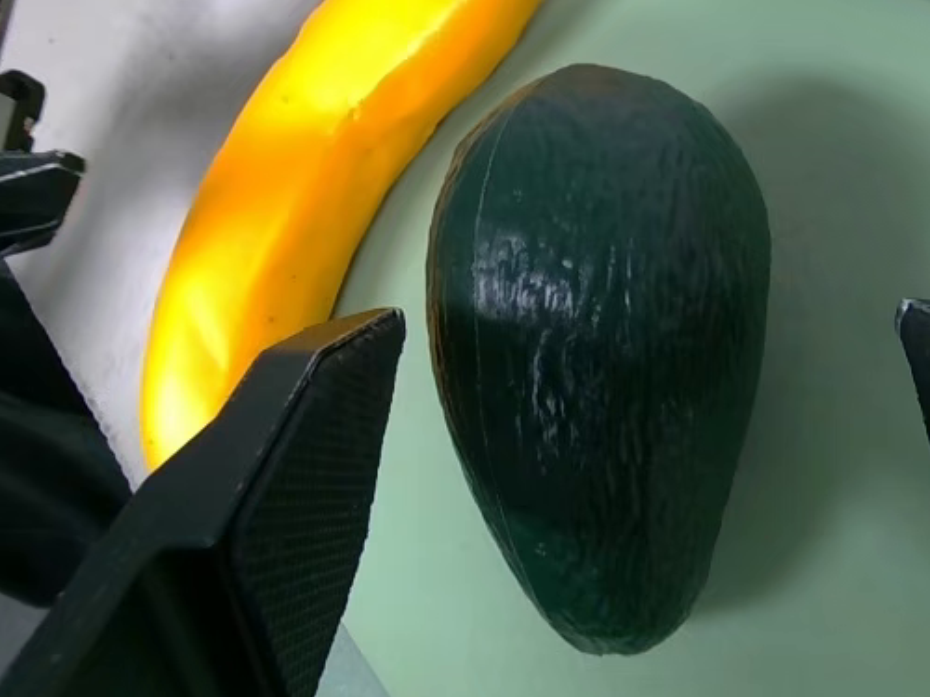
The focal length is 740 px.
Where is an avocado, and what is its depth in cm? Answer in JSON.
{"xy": [597, 342], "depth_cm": 8.8}
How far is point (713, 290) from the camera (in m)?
0.094
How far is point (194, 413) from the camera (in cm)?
15.7
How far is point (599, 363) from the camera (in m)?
0.088
